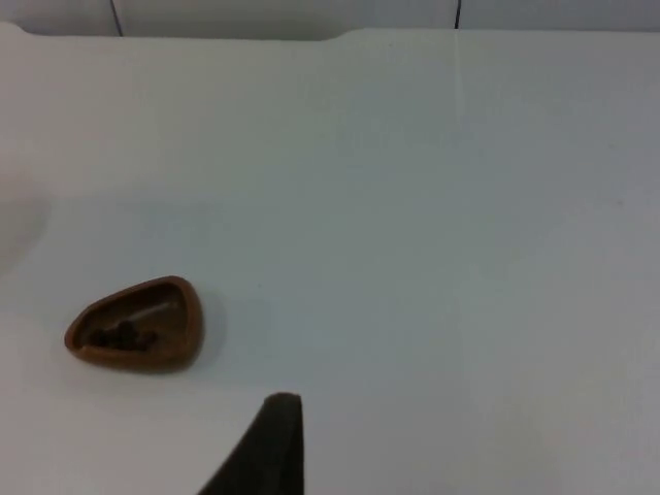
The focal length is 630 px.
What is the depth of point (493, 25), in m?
0.717
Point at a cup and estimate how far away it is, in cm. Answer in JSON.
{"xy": [136, 323], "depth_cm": 46.0}
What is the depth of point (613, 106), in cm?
62.1
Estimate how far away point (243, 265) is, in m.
0.503
